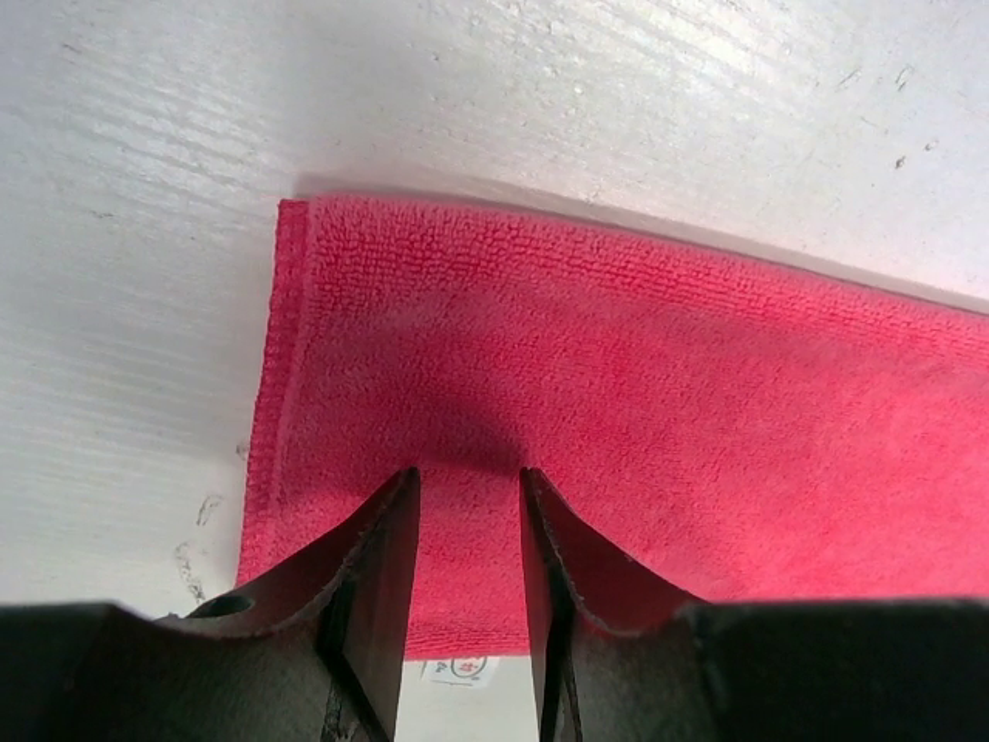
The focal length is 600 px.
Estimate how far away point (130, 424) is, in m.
0.135
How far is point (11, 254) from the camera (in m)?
0.112
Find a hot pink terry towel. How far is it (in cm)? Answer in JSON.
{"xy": [770, 428], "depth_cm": 16.3}
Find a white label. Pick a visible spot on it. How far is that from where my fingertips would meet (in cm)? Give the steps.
Where the fingertips would meet: at (471, 475), depth: about 14.8 cm
White label: at (465, 671), depth: about 21.2 cm
Ahead = object depth - fingertip depth = 21.2 - 14.8 = 6.4 cm
Right of the fingertips: about -0.6 cm
Down from the fingertips: about 8.0 cm
Straight-line distance = sqrt(ahead^2 + right^2 + down^2) = sqrt(6.4^2 + (-0.6)^2 + 8.0^2) = 10.3 cm
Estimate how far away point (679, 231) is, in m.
0.133
